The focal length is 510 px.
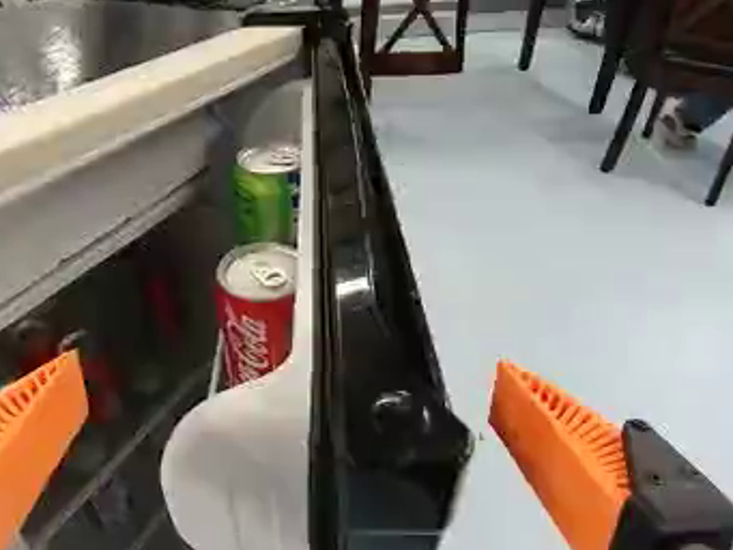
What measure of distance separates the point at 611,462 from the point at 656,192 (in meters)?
2.075

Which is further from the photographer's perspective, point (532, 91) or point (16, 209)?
point (532, 91)

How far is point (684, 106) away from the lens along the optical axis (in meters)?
2.184

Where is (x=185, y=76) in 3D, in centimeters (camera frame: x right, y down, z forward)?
(-12.9, -14.2, 34.7)

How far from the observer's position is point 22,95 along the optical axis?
30.2 cm

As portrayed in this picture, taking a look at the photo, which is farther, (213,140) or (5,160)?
(213,140)

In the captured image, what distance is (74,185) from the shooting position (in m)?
0.373

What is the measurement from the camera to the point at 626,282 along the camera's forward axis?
1.514 meters

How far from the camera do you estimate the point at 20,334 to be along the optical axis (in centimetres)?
52.3

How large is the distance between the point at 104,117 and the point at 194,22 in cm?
23.1

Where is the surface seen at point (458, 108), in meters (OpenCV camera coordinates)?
(0.440, -0.816, 2.564)

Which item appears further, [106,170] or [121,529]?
[121,529]

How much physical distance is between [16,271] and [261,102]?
291mm

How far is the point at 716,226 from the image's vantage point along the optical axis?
1.786 m

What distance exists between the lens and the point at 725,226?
178.9cm

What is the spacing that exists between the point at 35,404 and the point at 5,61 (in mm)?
358

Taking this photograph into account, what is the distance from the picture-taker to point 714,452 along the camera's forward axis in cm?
109.7
